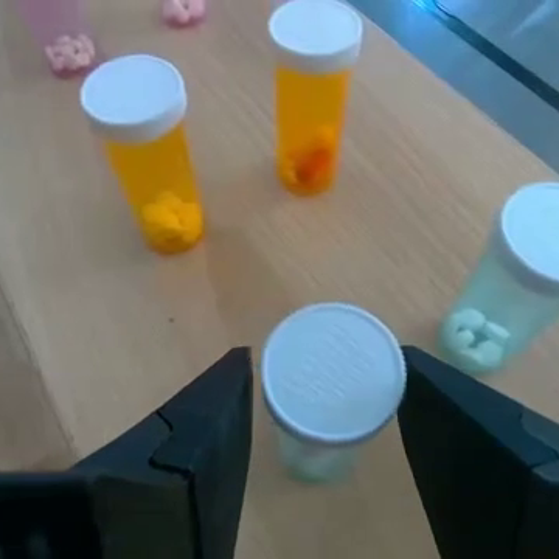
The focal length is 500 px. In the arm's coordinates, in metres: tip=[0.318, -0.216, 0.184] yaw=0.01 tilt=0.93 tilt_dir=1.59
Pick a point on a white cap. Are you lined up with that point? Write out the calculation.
White cap: pixel (333, 367)
Going straight down, the gripper lands at: (332, 365)
Offset right in the picture ≈ -0.001 m
Offset up in the picture ≈ -0.008 m
Picture right, in the arm's axes = (cos(yaw), sin(yaw)) = (cos(0.01), sin(0.01)) = (1.000, 0.010)
Picture up, in the arm's axes = (-sin(yaw), cos(yaw)) = (-0.010, 1.000)
Move = offset right · picture right + offset up · picture up = -0.001 · (1.000, 0.010) + (-0.008) · (-0.010, 1.000) = (-0.001, -0.008) m
New position = tip + move = (0.318, -0.216) + (-0.001, -0.008) = (0.317, -0.224) m
Length of the move = √((-0.001)² + (-0.008)²) = 0.008 m
Lined up (within 0.02 m)? 0.008 < 0.02, so yes
